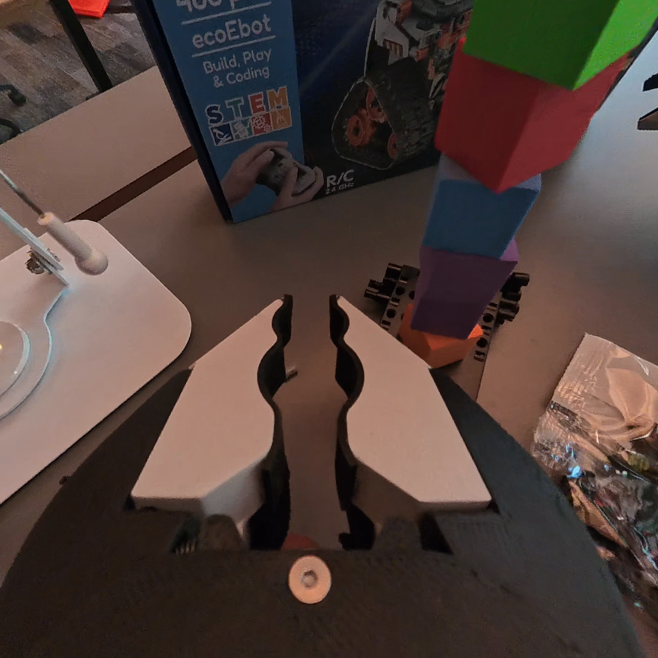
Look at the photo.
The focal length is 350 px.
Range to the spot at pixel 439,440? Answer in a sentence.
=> It's 0.075 m away.
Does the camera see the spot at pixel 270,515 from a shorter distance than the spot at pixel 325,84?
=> Yes
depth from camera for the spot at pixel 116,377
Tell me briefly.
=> Somewhere near 0.202 m.
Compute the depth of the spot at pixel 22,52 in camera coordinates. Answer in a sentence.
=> The depth is 2.086 m.
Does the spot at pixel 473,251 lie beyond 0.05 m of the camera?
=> Yes
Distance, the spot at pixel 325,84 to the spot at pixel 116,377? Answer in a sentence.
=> I'd say 0.208 m.
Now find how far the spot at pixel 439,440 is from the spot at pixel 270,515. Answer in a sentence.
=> My estimate is 0.125 m.
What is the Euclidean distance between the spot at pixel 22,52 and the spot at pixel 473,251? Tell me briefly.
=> About 3.223 m apart.
